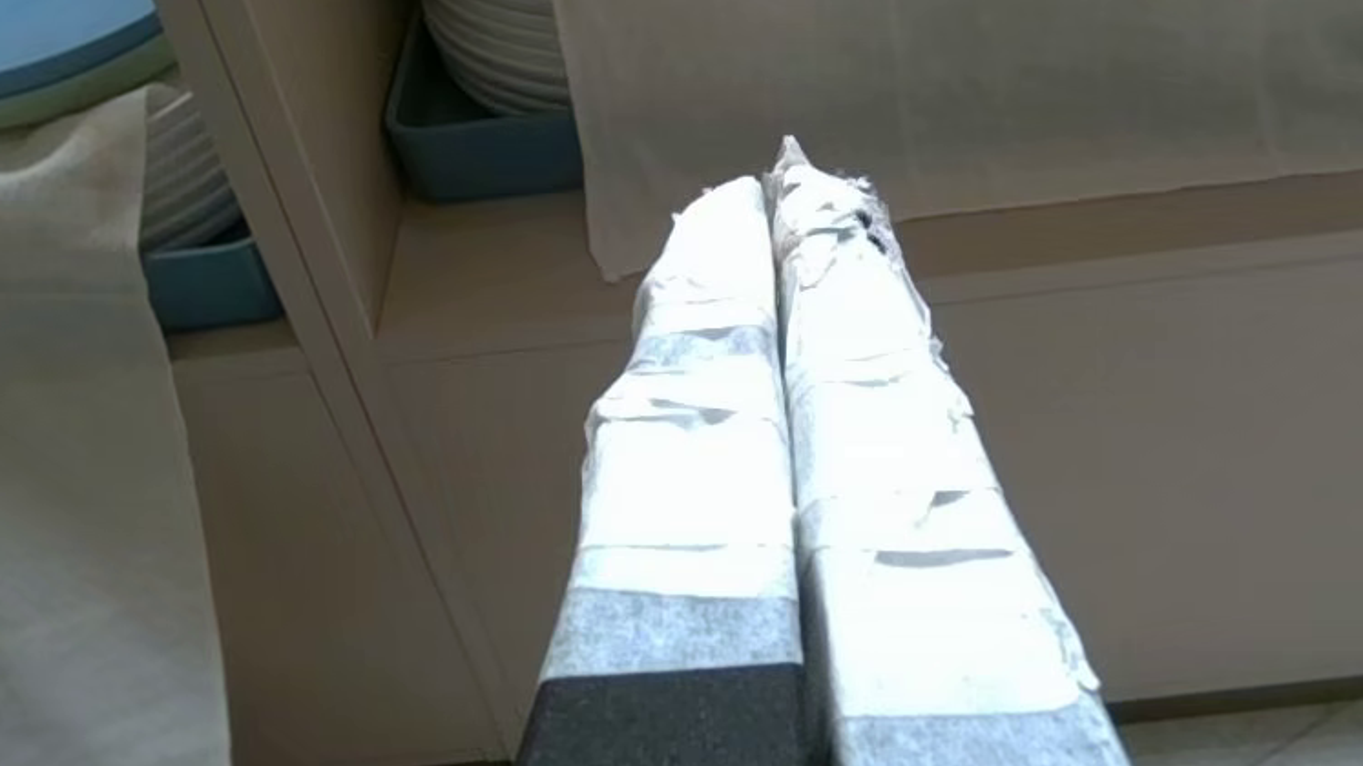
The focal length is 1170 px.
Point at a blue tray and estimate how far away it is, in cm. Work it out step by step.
Pixel: (471, 154)
Endpoints: (391, 89), (553, 191)
Apparent span = sqrt((553 - 391)^2 + (191 - 89)^2) = 191 px
Actual span: about 8.6 cm
Distance from the camera = focal length * actual span / apparent span = 1170 * 8.6 / 191 = 52.7 cm
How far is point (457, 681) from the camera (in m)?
0.63
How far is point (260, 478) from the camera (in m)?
0.52
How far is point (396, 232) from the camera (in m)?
0.52
